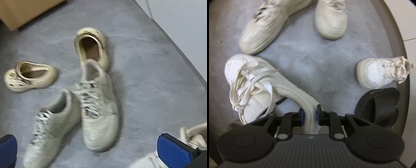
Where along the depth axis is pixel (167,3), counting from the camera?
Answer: Looks like 503mm.
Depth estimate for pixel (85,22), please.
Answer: It's 1060mm away.
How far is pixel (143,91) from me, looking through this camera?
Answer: Somewhere near 684mm.
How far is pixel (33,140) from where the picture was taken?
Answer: 625mm from the camera.
